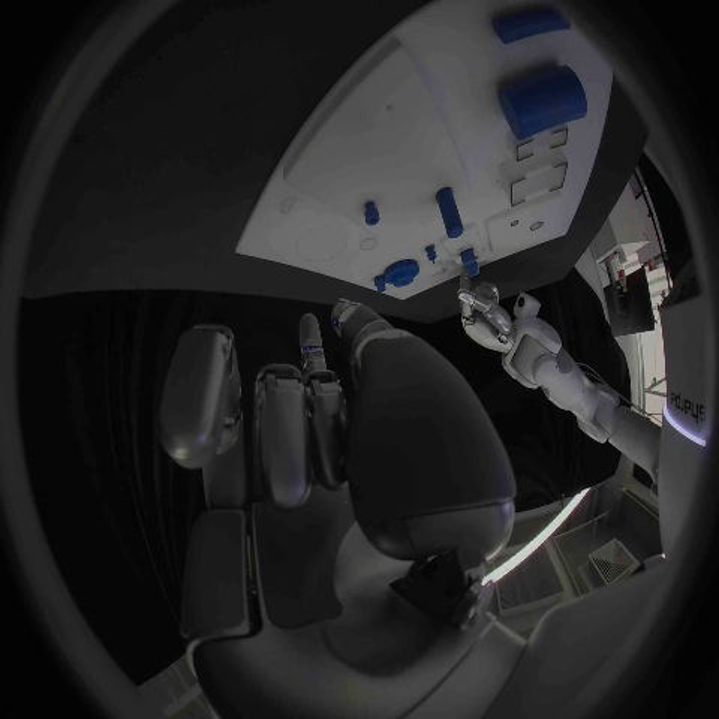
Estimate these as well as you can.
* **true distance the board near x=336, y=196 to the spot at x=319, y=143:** 4.8cm
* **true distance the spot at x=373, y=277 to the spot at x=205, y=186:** 27.6cm
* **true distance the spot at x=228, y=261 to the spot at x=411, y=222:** 22.1cm
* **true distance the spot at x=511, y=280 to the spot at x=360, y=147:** 57.1cm
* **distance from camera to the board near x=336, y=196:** 14.7cm
